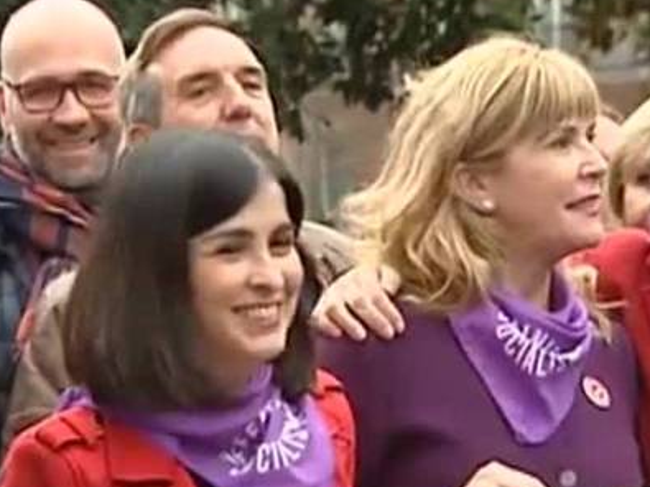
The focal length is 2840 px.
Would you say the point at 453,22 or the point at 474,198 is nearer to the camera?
the point at 474,198

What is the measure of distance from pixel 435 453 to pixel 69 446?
0.60m

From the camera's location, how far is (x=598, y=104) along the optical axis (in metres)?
4.23

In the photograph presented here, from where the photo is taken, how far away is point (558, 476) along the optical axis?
4.02 meters

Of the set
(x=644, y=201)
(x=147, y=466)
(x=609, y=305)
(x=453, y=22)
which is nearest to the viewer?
(x=147, y=466)

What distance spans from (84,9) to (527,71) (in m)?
1.21

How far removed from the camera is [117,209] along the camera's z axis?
3.74 metres

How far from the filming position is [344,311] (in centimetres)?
401

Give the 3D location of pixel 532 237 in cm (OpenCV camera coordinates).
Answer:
(30, -1, 410)

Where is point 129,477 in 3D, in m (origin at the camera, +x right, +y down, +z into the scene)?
(-0.25, 0.30, 3.62)

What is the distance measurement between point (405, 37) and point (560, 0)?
2.71 feet

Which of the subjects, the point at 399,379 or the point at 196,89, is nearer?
the point at 399,379

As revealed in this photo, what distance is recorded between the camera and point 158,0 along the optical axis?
35.8 ft

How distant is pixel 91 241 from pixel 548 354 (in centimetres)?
68

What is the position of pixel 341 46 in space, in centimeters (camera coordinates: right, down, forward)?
(7, -78, 1124)

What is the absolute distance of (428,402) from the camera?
4.00m

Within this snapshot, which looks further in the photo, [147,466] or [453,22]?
[453,22]

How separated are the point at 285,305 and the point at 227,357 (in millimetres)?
109

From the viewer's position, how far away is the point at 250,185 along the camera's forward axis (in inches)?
148

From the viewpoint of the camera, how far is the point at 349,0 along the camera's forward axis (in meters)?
11.1

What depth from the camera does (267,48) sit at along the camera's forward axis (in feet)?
35.6

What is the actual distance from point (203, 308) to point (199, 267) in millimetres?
57

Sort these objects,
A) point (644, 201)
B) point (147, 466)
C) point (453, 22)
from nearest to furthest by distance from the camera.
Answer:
point (147, 466)
point (644, 201)
point (453, 22)
